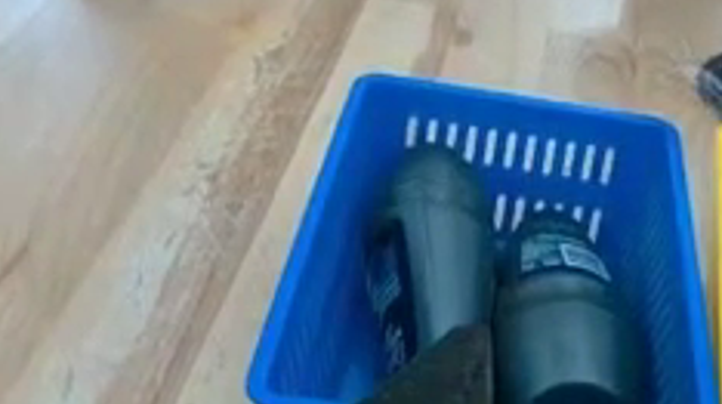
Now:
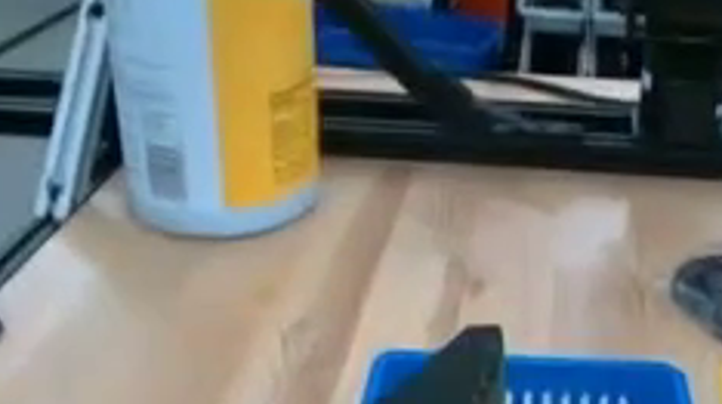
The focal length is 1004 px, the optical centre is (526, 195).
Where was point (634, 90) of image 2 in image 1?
out of view
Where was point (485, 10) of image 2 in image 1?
out of view
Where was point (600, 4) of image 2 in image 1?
out of view
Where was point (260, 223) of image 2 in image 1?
out of view
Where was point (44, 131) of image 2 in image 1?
out of view
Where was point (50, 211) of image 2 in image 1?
out of view
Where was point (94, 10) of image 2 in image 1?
out of view
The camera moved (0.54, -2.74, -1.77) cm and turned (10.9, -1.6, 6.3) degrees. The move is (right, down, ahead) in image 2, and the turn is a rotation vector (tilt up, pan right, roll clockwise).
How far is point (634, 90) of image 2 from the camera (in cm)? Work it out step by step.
Match in image 1: out of view, so can't triangulate
Estimated depth: about 78.6 cm
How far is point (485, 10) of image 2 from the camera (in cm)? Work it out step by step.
Match in image 1: out of view, so can't triangulate
Estimated depth: about 264.1 cm
